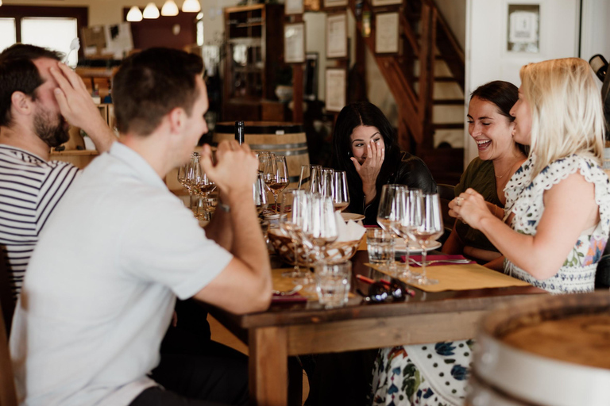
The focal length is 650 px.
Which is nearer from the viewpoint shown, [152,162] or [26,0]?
[152,162]

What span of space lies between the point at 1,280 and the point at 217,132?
3.22 meters

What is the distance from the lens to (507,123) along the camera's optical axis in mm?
2842

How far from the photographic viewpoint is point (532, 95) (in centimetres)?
188

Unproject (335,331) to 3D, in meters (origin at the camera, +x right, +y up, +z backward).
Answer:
(0.07, -0.29, -1.48)

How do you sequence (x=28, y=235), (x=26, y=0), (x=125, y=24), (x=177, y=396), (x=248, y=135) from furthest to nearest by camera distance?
(x=26, y=0), (x=125, y=24), (x=248, y=135), (x=28, y=235), (x=177, y=396)

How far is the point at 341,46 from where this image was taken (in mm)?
6938

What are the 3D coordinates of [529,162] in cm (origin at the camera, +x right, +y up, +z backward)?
(73, 13, -212)

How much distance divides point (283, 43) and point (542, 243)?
786 cm

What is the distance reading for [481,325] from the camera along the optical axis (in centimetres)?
84

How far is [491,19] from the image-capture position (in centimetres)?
497

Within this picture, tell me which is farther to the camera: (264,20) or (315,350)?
(264,20)

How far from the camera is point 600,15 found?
4.97m

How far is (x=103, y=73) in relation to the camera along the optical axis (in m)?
7.47

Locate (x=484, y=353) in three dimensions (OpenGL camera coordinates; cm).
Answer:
(22, -19, -81)

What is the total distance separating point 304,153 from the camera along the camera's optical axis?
15.7ft

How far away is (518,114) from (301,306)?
1023 mm

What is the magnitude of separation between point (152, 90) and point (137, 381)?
660mm

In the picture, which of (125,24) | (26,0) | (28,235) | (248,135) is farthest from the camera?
(26,0)

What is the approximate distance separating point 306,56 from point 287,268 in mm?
7006

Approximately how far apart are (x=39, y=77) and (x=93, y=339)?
98 cm

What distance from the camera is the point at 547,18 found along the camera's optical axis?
5.02 metres

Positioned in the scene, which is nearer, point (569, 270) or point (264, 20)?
point (569, 270)
